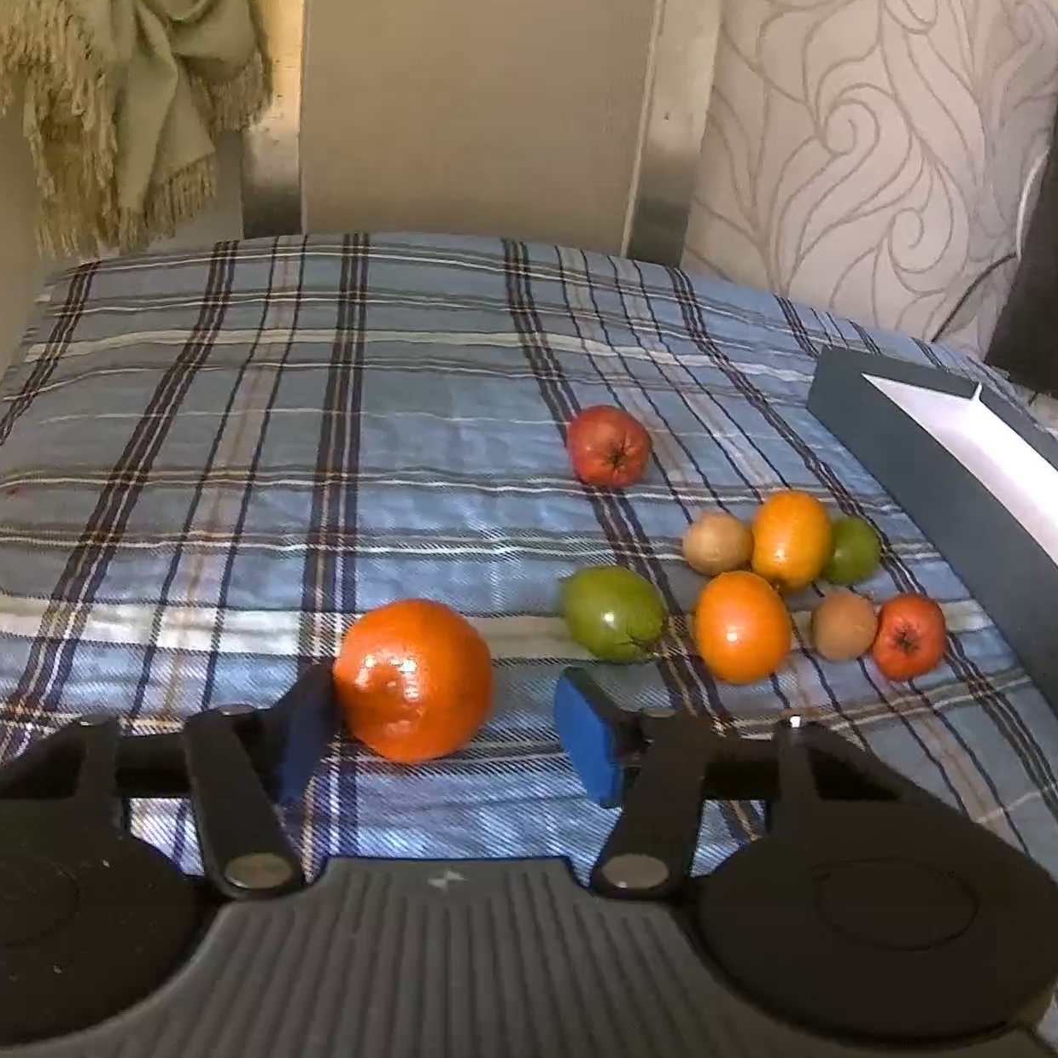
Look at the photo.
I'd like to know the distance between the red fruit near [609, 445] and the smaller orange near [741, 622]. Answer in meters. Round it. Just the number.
0.10
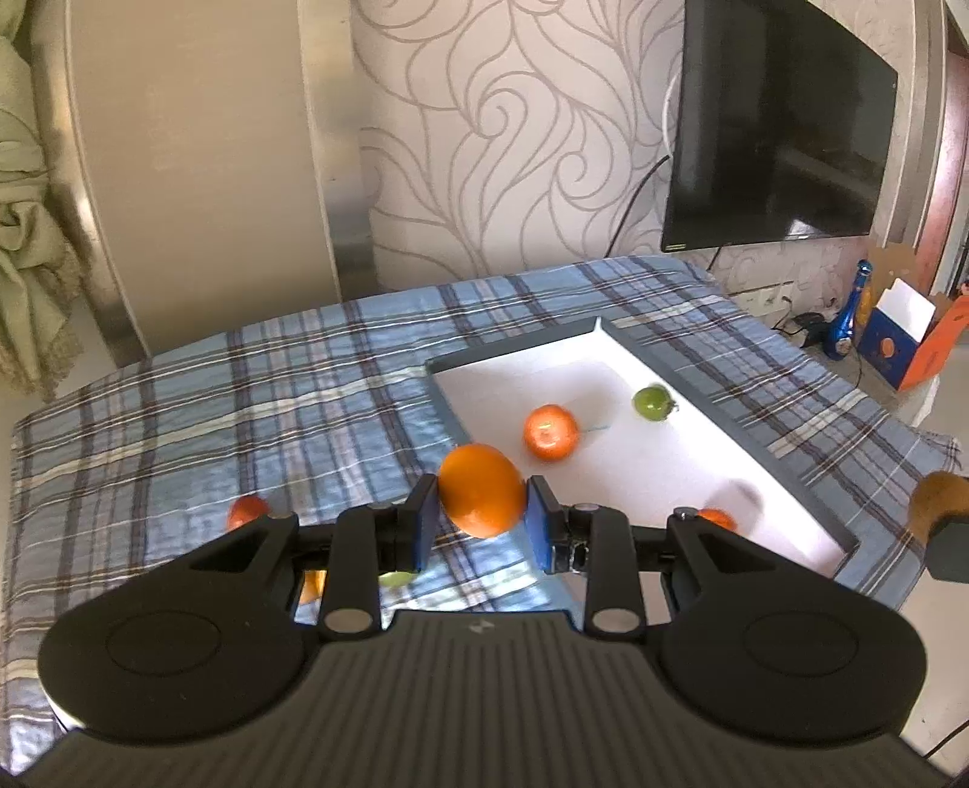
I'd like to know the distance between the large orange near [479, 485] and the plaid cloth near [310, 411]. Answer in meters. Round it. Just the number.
0.28
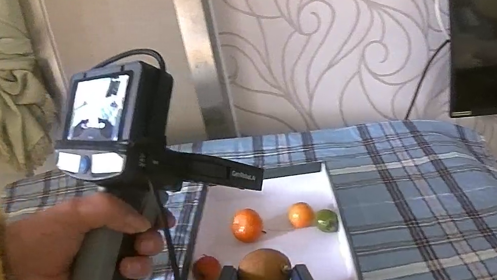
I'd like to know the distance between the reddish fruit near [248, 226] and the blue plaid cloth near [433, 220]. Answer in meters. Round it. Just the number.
0.23
